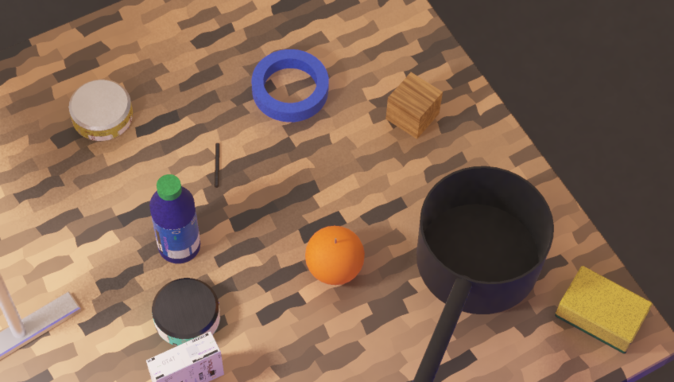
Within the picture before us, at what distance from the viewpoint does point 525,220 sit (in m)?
1.753

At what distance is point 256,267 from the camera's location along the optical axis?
1.729m

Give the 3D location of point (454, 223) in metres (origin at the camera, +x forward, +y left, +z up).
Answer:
(1.764, -0.157, -0.043)

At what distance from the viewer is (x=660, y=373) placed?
245.1 cm

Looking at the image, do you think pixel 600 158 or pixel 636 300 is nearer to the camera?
pixel 636 300

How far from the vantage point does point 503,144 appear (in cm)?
183.3

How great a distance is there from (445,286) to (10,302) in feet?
1.763

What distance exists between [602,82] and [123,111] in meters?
1.301

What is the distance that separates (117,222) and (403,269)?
1.271 ft

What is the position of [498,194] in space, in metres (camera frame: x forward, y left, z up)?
(1.749, -0.215, -0.005)

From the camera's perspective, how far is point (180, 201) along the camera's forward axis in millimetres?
1622

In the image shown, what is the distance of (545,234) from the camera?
5.565 ft

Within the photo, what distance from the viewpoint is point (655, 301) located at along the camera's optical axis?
252.5 centimetres

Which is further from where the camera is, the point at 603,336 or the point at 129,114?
the point at 129,114

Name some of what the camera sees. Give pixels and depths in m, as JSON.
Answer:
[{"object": "box", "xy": [188, 362], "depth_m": 1.580}, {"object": "block", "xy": [413, 105], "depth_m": 1.798}]

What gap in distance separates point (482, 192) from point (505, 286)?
0.170 m

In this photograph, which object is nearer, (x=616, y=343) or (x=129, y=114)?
(x=616, y=343)

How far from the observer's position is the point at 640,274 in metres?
2.553
